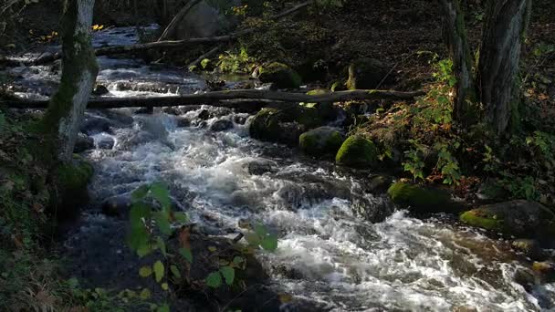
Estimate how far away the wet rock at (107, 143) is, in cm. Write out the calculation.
Edge pixels: (97, 143), (114, 143)
Physical span ~ 35.9 cm
Apparent span = 114 - 97 = 17 px
Focal length ~ 460 px
Depth = focal length * physical span / apparent span = 460 * 35.9 / 17 = 971.4 cm
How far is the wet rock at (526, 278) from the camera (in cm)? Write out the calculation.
Edge pixels: (515, 270), (535, 286)
Physical span ~ 30.5 cm
Apparent span = sqrt((535 - 515)**2 + (286 - 270)**2) = 26 px
Depth = focal length * physical span / apparent span = 460 * 30.5 / 26 = 539.6 cm
